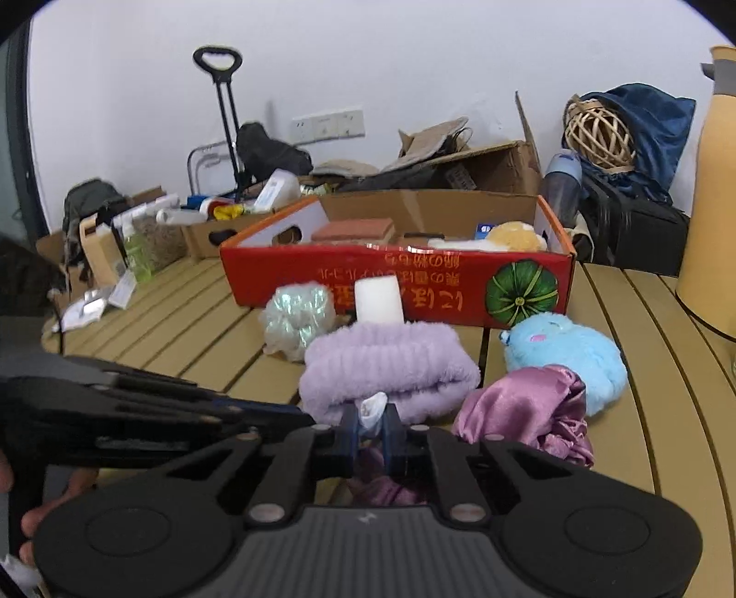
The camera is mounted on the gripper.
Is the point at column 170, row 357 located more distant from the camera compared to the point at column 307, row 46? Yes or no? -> No.
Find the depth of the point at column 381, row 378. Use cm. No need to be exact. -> 18
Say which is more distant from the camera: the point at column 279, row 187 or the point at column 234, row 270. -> point at column 279, row 187
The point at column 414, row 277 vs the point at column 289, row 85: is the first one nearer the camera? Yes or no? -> Yes.
